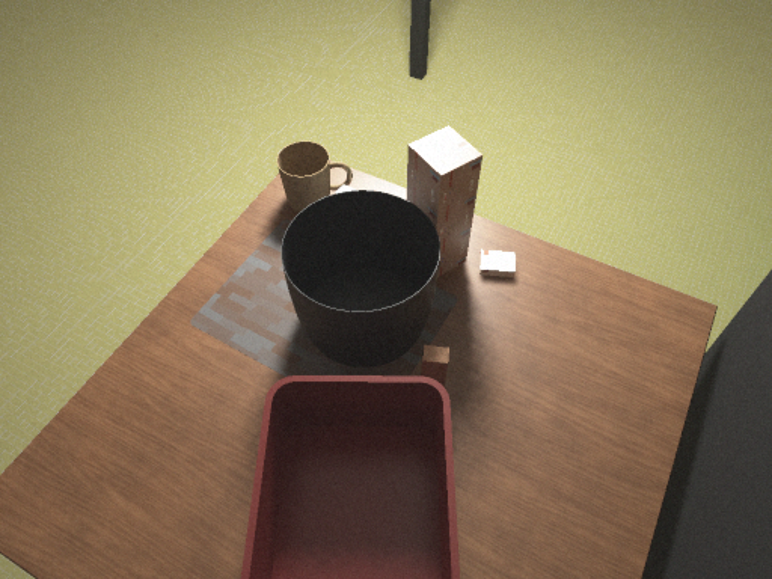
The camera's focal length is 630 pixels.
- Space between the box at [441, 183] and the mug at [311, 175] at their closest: 0.156 m
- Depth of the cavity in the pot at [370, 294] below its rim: 0.161 m
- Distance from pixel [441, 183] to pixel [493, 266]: 0.224 m
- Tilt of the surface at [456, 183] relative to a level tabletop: 90 degrees
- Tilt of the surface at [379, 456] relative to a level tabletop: 0 degrees
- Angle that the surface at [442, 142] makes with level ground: 0 degrees
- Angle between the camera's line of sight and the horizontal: 54 degrees
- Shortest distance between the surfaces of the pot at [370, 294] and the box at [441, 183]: 0.019 m
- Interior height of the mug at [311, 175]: 0.088 m
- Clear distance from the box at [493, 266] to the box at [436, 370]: 0.199 m
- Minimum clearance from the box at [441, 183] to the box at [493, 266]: 0.022 m
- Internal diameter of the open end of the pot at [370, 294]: 0.212 m
